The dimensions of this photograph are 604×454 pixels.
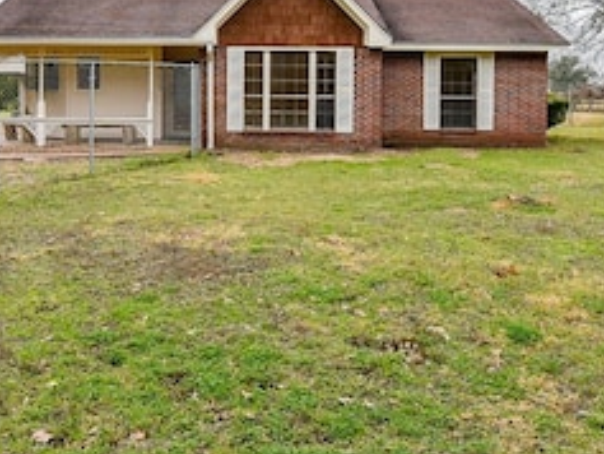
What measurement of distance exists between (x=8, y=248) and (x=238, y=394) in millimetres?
3993

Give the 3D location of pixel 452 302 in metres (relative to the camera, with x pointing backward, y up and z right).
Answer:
(-5.80, -0.52, 1.09)

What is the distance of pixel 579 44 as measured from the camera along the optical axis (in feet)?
92.2

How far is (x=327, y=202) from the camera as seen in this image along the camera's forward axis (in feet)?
32.4

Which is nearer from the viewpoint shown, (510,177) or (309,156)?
(510,177)

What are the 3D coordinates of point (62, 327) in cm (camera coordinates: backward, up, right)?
(-497, -66, -164)

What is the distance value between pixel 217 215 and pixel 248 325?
385cm

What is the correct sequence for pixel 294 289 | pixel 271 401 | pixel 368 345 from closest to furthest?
pixel 271 401, pixel 368 345, pixel 294 289

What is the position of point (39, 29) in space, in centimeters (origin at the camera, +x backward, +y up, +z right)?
(-1644, 471, -631)

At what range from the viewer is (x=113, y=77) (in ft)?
57.8

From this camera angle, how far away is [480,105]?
17773 millimetres

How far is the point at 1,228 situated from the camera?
8038 mm

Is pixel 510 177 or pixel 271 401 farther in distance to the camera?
pixel 510 177

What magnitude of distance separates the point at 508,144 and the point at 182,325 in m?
14.3

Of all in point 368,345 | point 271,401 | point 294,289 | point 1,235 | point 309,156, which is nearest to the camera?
point 271,401

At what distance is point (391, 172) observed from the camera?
13.0 m

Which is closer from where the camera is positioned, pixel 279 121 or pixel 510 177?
pixel 510 177

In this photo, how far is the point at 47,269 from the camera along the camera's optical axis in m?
6.40

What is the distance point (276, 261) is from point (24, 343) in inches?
103

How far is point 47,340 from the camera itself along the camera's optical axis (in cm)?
473

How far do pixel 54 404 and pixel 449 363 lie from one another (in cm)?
230

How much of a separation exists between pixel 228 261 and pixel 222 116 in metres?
9.83

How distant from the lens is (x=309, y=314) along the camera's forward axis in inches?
213
